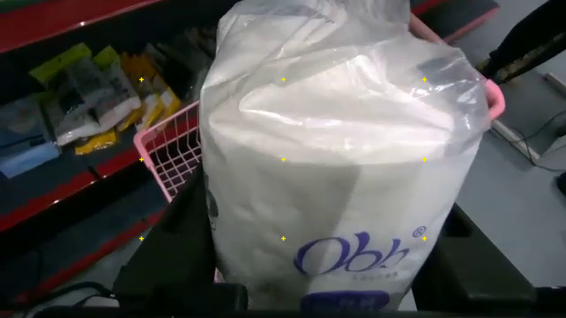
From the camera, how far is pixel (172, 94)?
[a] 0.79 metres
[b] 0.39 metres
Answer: a
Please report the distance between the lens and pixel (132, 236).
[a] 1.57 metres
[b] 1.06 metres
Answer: b
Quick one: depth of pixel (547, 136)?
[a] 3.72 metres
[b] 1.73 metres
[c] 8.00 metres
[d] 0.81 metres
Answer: b
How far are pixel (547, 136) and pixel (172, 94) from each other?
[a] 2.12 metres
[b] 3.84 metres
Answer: a
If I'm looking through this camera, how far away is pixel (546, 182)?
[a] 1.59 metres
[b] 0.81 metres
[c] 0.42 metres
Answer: a
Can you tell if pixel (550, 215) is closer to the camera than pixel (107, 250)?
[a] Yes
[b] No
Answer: b
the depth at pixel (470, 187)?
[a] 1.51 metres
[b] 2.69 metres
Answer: a
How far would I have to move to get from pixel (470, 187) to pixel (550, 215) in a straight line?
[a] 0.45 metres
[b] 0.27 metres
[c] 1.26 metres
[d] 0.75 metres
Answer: a
